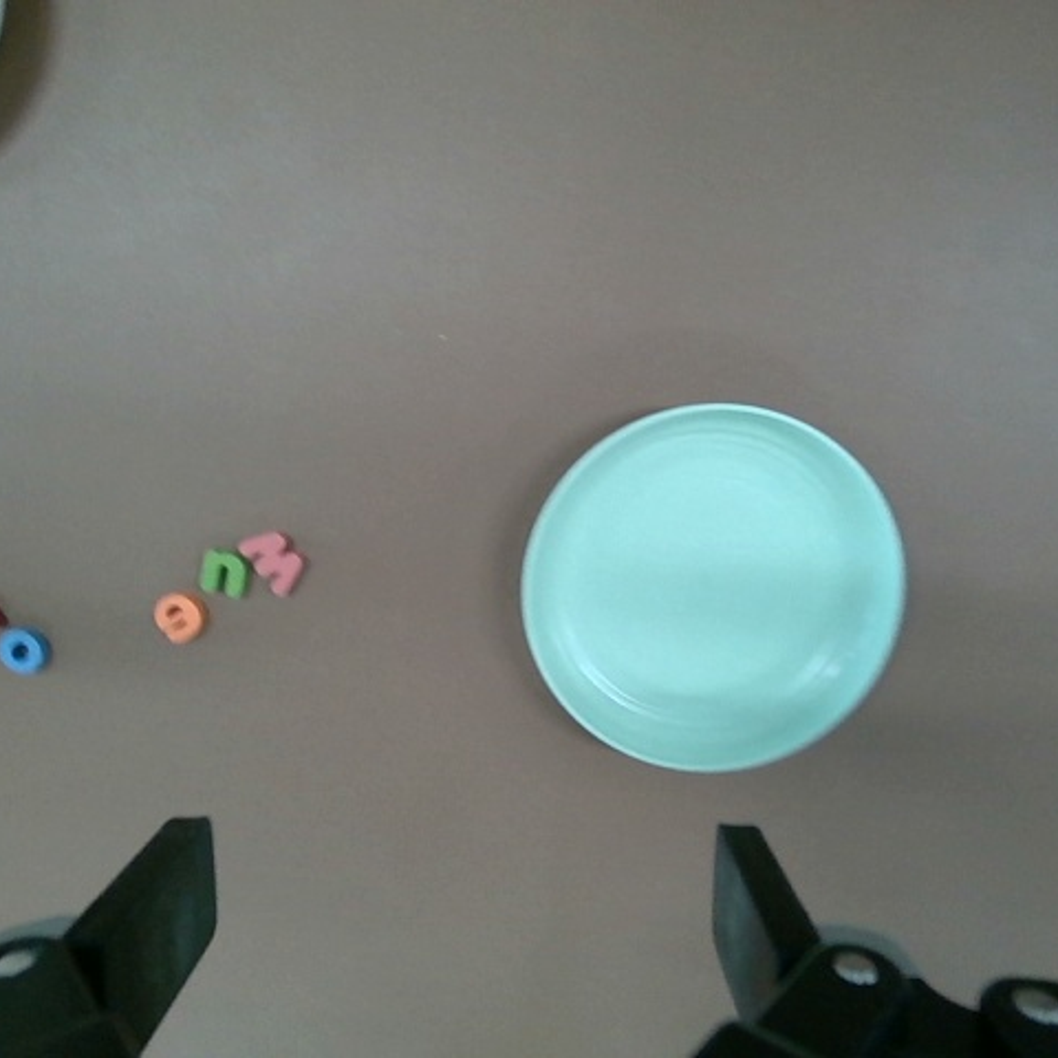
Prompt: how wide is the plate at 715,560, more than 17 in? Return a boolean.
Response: false

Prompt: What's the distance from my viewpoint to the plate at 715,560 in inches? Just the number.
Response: 18.2

